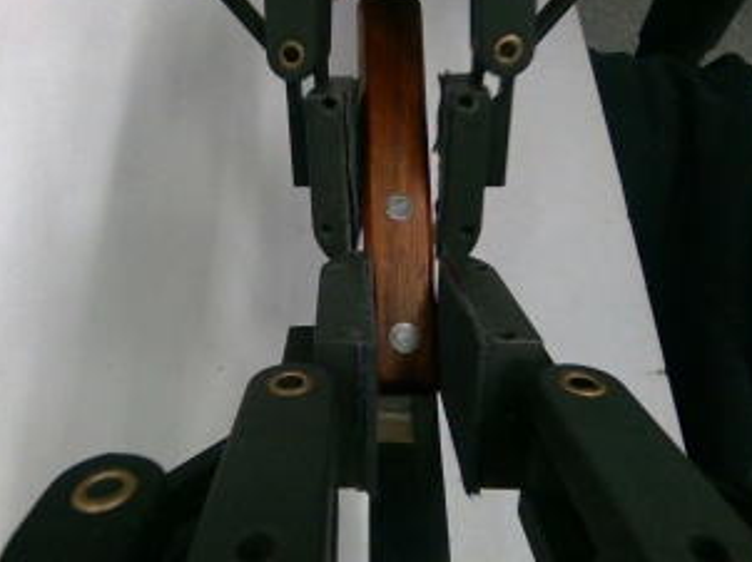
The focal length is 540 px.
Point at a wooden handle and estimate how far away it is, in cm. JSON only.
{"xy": [397, 215], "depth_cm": 9.9}
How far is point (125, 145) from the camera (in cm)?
18.3
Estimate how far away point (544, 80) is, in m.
0.20
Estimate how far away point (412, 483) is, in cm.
8.3
